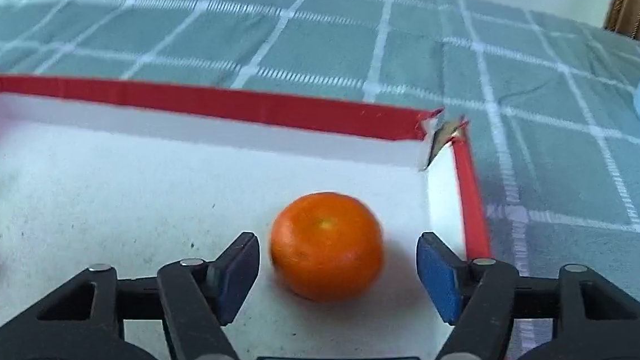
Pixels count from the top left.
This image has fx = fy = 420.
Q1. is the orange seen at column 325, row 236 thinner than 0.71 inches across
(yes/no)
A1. No

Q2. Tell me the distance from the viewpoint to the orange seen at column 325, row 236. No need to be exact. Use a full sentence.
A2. From the lens, the orange seen at column 325, row 236 is about 6 inches away.

